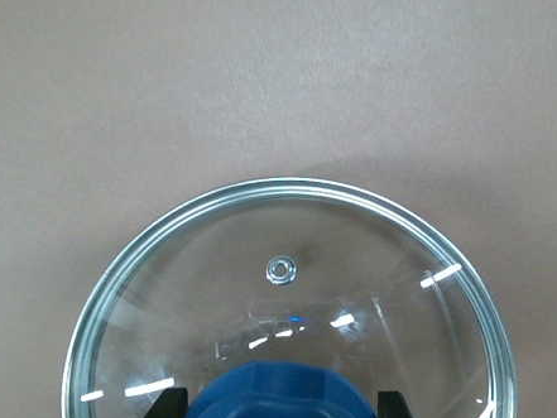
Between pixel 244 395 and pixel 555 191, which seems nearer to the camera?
pixel 244 395

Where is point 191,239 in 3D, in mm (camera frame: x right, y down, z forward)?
(-36, 13, 209)

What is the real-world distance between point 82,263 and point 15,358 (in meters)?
0.057

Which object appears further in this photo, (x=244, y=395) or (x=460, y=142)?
(x=460, y=142)

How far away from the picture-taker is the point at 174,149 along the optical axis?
8.57 inches

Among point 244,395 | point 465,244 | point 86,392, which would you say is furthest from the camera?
point 465,244

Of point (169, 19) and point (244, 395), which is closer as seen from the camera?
point (244, 395)

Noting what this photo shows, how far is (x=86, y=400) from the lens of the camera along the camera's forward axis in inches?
7.64

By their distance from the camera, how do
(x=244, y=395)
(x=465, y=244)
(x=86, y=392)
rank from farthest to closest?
1. (x=465, y=244)
2. (x=86, y=392)
3. (x=244, y=395)

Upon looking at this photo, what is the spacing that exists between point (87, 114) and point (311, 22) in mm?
104

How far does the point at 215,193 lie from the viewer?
0.644 feet

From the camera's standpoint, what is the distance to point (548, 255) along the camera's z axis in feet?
0.698

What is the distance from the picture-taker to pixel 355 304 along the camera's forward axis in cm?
21.3

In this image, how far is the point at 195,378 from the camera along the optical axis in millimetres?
217

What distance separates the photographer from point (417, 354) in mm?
212

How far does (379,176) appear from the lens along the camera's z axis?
21.3 cm

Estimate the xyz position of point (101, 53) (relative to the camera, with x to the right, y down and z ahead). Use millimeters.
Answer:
(-75, -66, 215)

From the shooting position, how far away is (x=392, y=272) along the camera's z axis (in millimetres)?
209

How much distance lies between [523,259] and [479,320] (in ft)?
0.155

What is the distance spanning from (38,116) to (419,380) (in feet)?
0.667

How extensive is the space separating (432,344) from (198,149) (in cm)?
13.4

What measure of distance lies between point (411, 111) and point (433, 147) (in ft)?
0.060

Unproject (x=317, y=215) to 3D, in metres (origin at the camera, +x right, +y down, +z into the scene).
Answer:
(0.017, 0.003, 0.210)
